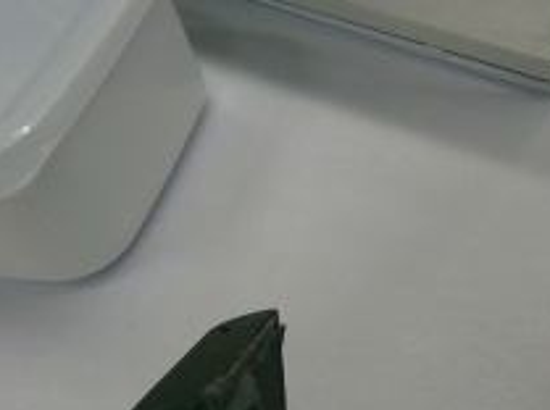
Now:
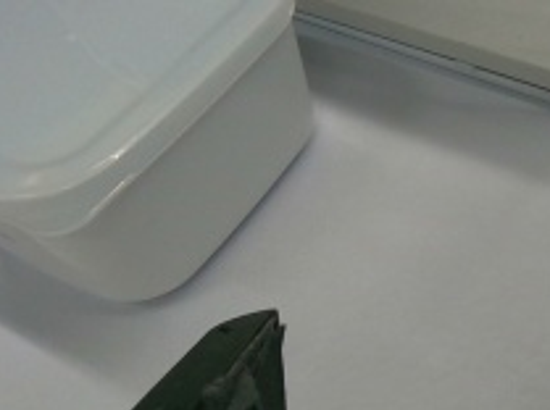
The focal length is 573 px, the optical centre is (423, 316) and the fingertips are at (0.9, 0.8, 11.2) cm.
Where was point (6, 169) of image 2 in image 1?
out of view
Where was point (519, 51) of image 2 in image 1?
[486, 33]
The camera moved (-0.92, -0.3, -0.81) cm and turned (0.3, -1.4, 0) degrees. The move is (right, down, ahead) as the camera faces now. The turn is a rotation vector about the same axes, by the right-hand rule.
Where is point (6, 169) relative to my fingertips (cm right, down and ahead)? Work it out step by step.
Same point in image 1: out of view, so can't triangulate
Depth ≈ 15.2 cm
Right of the camera ≈ -11.2 cm
Down from the camera ≈ -4.0 cm
Offset = (right, down, depth) - fingertips = (-11.2, -4.0, 15.2) - (0.9, 0.8, 11.2) = (-12.1, -4.8, 4.0) cm
Would the fingertips close on that exact spot? no
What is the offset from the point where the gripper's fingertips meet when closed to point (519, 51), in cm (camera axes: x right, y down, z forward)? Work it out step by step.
Same point in image 1: (486, 33)
Lens distortion: small
Without the rotation = (486, 33) rotated by (-0.3, 1.4, 0) degrees = (500, 36)
Parallax in x = 500 - 519 = -19 px
Pixels from centre = 500 - 423 = 77 px
Depth = (focal length · move right - pixels from centre · move ahead) / parallax = (573 · (-0.92) - 77 · (-0.81)) / (-19) = (-527.16 - (-62.37)) / (-19) = -464.79 / (-19) = 24.5 cm
Right of the camera ≈ 4.1 cm
Down from the camera ≈ -11.5 cm
Offset = (right, down, depth) - fingertips = (4.1, -11.5, 24.5) - (0.9, 0.8, 11.2) = (3.2, -12.3, 13.3) cm
Would the fingertips close on that exact spot? no
